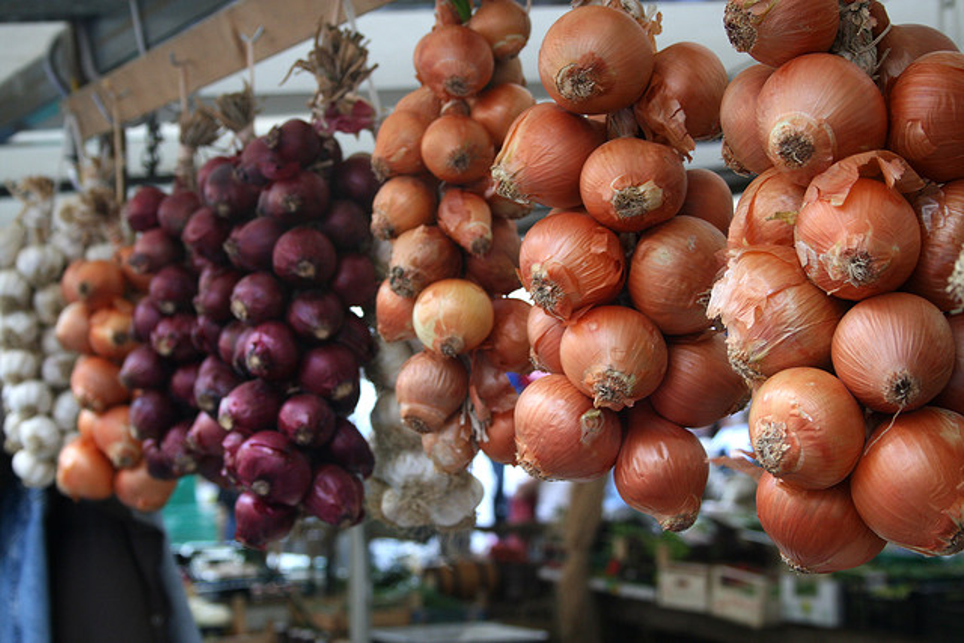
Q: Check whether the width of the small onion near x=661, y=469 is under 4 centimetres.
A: nope
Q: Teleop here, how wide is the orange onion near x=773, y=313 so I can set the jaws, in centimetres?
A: Best guess: 7.3 centimetres.
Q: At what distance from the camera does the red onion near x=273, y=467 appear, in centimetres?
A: 106.9 centimetres.
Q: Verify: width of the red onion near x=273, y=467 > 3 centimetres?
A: yep
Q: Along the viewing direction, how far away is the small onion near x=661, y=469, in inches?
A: 32.6 inches, roughly.
